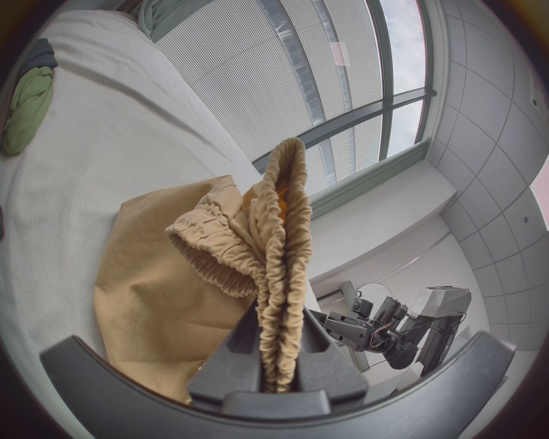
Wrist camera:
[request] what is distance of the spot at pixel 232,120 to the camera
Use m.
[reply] around 0.986 m
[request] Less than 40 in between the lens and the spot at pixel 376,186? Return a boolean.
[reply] false
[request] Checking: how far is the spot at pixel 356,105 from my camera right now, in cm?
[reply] around 111.8 cm
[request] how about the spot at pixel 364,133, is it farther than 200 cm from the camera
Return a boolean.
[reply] false
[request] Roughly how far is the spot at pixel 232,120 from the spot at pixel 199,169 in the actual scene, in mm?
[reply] around 867 mm
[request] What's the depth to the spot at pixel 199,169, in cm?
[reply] around 38.6 cm
